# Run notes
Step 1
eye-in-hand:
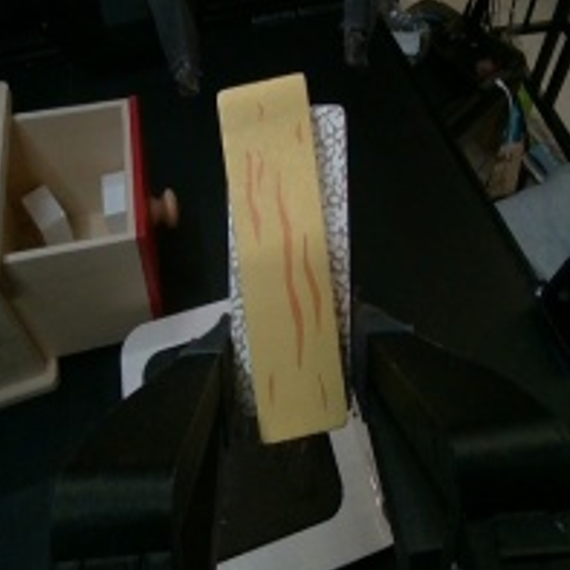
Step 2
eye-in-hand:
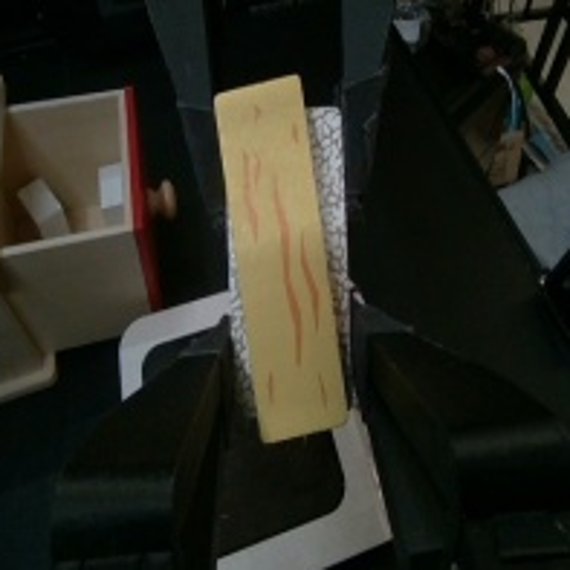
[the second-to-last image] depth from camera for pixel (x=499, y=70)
987 mm
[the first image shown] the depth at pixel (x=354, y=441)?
295 mm
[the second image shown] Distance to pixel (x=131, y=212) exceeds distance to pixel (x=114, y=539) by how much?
216 mm
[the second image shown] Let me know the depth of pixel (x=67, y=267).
286 mm
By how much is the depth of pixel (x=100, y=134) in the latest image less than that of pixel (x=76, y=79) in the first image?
156 mm
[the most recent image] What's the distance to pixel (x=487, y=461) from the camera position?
73 mm
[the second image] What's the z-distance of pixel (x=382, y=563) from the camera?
281 mm
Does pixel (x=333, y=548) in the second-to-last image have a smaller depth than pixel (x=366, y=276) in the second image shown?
yes
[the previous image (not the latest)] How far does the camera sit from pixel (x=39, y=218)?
342 mm
